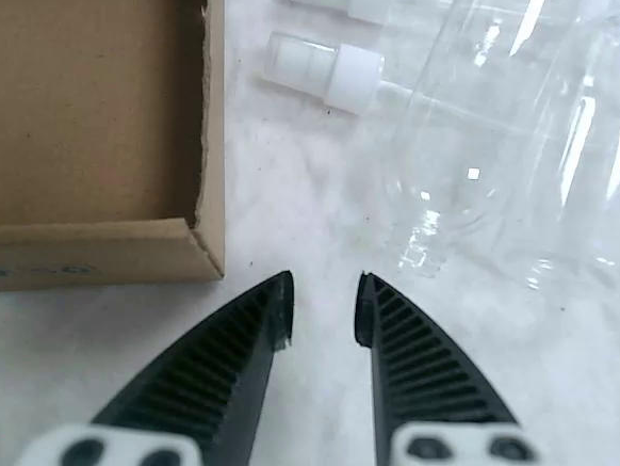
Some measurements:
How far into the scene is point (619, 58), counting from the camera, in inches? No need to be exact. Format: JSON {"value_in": 8}
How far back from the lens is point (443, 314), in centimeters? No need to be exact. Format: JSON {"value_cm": 16}
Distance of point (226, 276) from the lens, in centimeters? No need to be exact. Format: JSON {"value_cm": 17}
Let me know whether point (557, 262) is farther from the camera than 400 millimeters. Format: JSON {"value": false}
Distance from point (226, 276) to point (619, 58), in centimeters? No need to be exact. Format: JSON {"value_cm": 19}
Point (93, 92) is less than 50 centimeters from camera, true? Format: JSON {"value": true}
